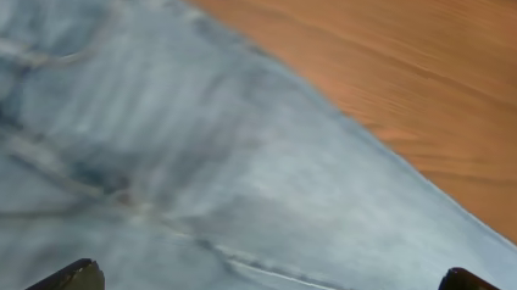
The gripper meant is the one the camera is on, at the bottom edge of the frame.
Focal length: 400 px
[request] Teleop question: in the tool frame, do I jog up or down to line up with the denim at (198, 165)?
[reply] down
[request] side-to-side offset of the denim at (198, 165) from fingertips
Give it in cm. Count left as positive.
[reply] 7.9
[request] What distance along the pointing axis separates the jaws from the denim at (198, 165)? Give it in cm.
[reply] 29.5
